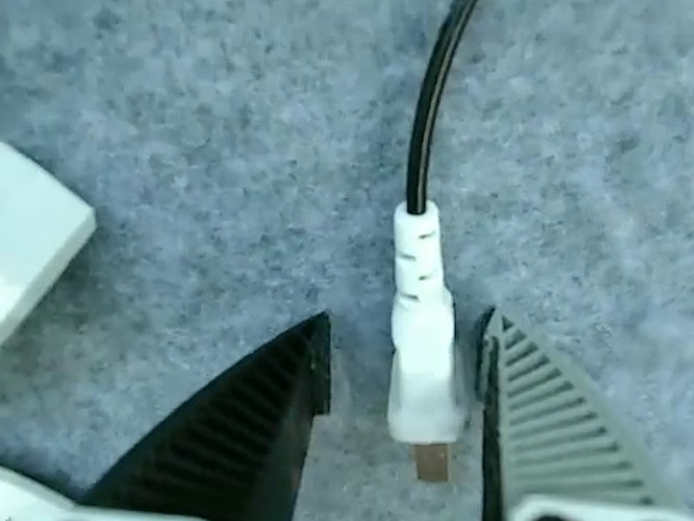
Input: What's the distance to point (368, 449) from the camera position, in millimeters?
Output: Approximately 144 mm
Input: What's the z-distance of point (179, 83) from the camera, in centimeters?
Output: Approximately 10.0 cm
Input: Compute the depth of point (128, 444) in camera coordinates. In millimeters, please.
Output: Approximately 143 mm
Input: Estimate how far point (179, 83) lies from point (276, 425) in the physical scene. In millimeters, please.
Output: Approximately 55 mm
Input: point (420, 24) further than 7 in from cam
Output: Nope
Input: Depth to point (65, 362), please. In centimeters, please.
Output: Approximately 13.0 cm
